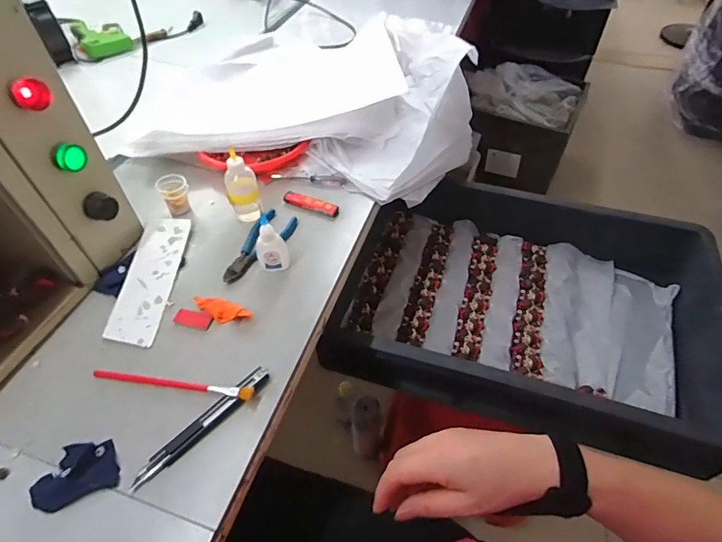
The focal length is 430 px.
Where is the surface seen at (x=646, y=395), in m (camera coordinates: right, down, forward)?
(0.440, 0.191, 0.652)

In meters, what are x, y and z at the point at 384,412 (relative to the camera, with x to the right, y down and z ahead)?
(0.054, 0.314, 0.956)

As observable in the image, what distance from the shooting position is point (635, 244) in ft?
2.489

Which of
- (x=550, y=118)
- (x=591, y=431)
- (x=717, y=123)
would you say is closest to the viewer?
(x=591, y=431)

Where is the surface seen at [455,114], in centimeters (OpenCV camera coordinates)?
(17.8, -29.4, 80.4)

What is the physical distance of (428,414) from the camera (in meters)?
0.858

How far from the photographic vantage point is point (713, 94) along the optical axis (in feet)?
6.652

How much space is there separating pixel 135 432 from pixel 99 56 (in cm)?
79.7

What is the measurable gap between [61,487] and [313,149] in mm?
495

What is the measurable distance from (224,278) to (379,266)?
358mm

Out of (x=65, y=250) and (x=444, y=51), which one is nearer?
(x=65, y=250)

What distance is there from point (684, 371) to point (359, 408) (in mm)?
605

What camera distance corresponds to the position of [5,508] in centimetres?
35.9

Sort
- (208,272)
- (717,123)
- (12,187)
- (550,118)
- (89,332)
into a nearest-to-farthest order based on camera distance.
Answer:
(12,187) < (89,332) < (208,272) < (550,118) < (717,123)

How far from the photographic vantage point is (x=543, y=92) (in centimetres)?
166.5

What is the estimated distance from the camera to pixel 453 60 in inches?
27.27

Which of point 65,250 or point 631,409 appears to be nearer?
point 65,250

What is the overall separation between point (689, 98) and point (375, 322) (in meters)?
2.363

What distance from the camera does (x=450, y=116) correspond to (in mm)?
779

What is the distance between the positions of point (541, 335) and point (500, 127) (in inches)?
43.48

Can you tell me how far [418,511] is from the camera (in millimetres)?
360

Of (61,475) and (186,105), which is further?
(186,105)

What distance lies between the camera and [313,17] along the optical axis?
1.006 metres
